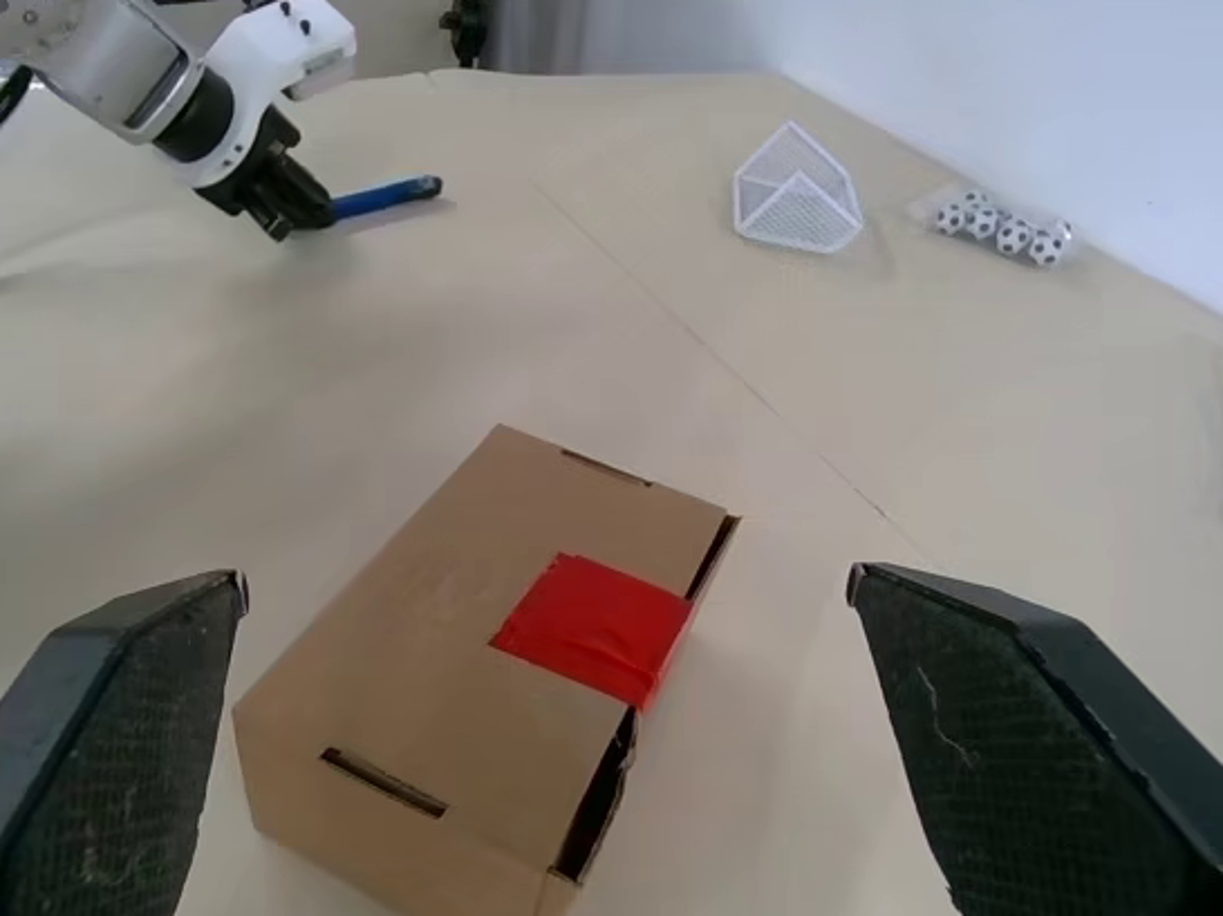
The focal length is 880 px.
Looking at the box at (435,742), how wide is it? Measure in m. About 0.090 metres.
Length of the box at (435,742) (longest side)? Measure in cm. About 15.5 centimetres.
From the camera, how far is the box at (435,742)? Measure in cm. About 21.4 centimetres.
